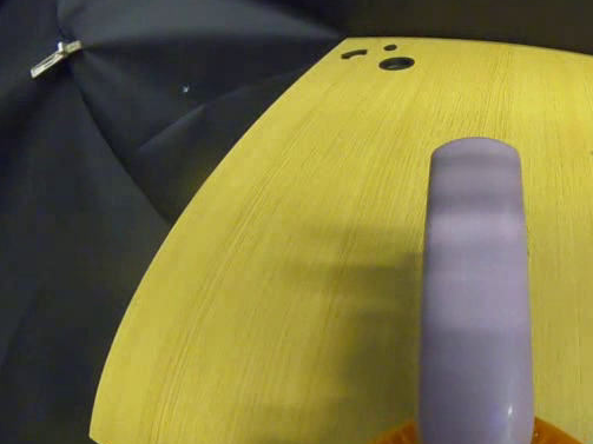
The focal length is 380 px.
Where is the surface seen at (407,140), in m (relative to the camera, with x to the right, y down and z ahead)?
(0.118, -0.104, 0.400)

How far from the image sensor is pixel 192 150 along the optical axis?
0.70 m

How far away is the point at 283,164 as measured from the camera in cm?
43.4

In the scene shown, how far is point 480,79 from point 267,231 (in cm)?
37.8

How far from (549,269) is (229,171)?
1.222 feet

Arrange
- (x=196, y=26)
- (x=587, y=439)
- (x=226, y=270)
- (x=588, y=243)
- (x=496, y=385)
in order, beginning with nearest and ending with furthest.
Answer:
(x=496, y=385) → (x=587, y=439) → (x=588, y=243) → (x=226, y=270) → (x=196, y=26)

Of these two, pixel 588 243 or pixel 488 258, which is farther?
pixel 588 243

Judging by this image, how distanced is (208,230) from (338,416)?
249 millimetres

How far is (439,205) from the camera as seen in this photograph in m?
0.13

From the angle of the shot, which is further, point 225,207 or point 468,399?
point 225,207

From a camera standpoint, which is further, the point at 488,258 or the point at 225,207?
the point at 225,207

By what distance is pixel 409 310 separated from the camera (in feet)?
0.86

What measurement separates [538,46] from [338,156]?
425 mm

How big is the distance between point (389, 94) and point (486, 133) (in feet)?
0.53

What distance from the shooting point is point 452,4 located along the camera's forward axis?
0.47 metres

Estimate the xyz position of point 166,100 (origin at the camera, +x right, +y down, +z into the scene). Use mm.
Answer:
(-267, -246, 651)

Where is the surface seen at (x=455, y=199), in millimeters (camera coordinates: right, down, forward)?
(55, -9, 123)

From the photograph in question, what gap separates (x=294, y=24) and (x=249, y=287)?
1.785 ft

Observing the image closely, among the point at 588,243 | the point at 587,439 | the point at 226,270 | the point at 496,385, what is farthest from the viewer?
the point at 226,270

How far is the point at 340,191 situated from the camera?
0.38 meters

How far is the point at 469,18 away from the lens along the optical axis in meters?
0.48

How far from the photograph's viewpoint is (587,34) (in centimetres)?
39.9

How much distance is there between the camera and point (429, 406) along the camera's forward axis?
0.10 metres
